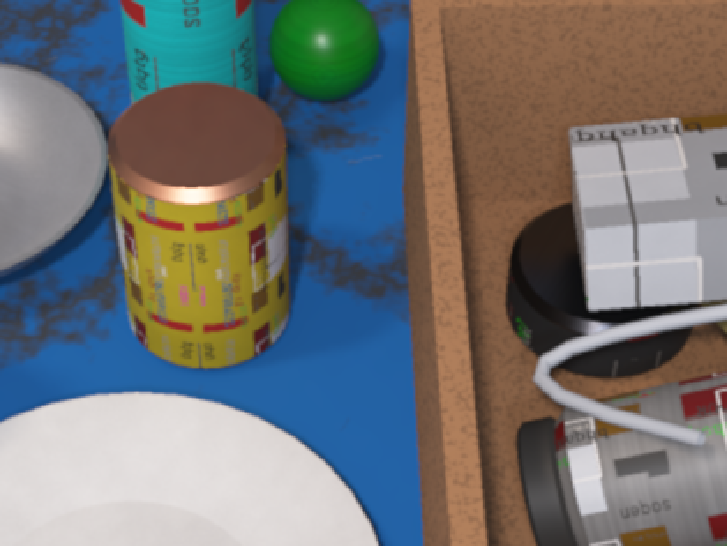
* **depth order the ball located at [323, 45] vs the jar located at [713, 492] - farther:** ball
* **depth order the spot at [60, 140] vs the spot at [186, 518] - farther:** spot at [60, 140]
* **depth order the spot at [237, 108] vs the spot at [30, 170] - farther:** spot at [30, 170]
